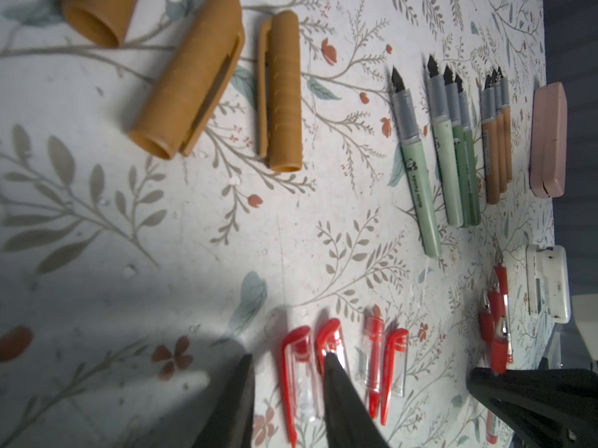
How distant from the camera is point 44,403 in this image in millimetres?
59

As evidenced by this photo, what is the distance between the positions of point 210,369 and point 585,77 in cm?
76.7

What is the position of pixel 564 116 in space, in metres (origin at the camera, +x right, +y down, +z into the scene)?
(0.417, -0.159, 0.418)

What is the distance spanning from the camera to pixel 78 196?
0.209 ft

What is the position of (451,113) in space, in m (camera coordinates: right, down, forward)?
(0.119, -0.081, 0.204)

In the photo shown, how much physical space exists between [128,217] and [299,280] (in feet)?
0.227

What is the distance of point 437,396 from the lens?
199mm

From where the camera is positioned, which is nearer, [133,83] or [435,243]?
[133,83]

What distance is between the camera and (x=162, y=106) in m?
0.067

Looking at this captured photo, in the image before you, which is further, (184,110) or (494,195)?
(494,195)

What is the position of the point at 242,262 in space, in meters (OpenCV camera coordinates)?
(-0.022, 0.014, 0.094)

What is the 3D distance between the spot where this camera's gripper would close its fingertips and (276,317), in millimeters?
17

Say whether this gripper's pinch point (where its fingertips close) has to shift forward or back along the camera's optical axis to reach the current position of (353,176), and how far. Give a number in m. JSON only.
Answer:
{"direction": "forward", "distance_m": 0.041}

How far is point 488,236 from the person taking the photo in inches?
11.02

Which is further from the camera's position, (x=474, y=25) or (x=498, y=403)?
(x=474, y=25)

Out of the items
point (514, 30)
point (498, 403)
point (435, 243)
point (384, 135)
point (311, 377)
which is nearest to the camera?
point (311, 377)

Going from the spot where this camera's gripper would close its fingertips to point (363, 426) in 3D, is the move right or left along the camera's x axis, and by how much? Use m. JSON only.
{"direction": "right", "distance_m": 0.021}

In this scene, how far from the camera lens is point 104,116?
0.067 m

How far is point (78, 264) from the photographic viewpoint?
64 mm

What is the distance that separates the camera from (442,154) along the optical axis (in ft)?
0.648

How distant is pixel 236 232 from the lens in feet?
0.305

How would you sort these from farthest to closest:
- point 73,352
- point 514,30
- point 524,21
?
1. point 524,21
2. point 514,30
3. point 73,352

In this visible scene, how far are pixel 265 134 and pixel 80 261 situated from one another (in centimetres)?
6.8

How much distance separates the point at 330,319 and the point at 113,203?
9.7 cm

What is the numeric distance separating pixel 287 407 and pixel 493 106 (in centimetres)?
31.0

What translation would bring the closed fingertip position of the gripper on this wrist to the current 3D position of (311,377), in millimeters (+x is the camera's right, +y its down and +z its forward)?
(10, 16, 21)

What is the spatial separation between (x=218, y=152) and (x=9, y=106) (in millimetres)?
51
